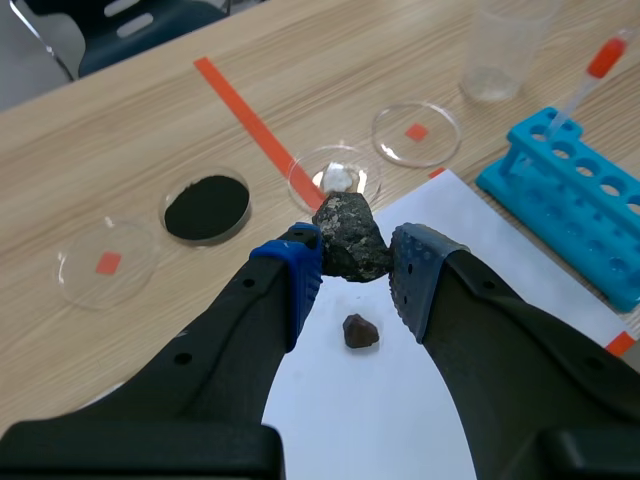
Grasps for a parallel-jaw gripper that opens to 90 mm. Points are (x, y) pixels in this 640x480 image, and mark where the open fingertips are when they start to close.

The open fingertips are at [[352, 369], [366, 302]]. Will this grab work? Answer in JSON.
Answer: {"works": true}

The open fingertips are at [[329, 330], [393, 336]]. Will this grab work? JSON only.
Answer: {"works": true}

